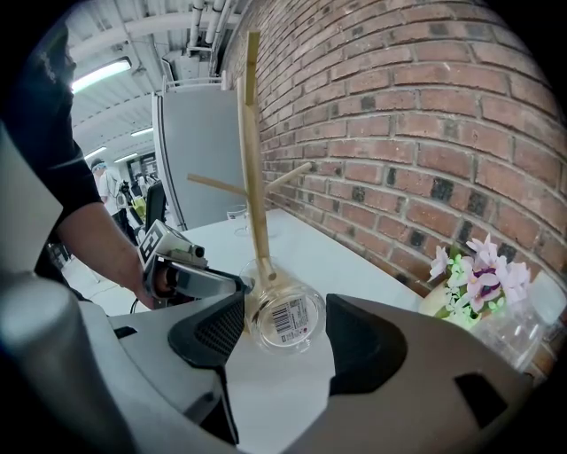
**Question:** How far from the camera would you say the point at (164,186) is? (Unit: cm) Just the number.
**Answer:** 61.7

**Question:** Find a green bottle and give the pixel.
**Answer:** Green bottle not visible

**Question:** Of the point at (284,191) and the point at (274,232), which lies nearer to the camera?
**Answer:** point at (274,232)

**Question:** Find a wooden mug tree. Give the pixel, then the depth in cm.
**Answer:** (253,159), 12.5 cm

